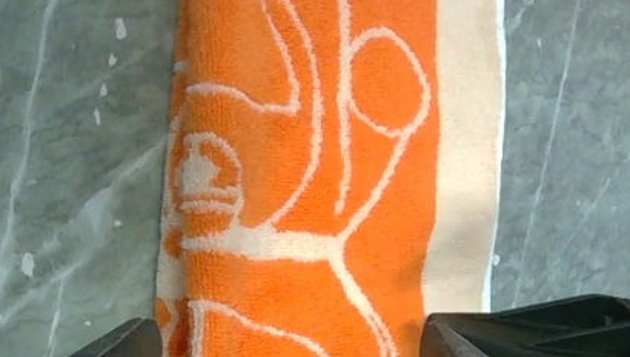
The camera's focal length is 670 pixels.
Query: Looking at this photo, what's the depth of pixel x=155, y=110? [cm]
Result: ~23.3 cm
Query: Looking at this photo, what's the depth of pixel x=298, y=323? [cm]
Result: ~23.6 cm
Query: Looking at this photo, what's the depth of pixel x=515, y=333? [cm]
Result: ~25.3 cm
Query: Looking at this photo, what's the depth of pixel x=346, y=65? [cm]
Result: ~26.3 cm
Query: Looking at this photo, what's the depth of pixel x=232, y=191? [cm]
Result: ~21.9 cm
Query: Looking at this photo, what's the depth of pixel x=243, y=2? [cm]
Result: ~22.6 cm
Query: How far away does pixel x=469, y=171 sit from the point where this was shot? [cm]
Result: ~31.0 cm
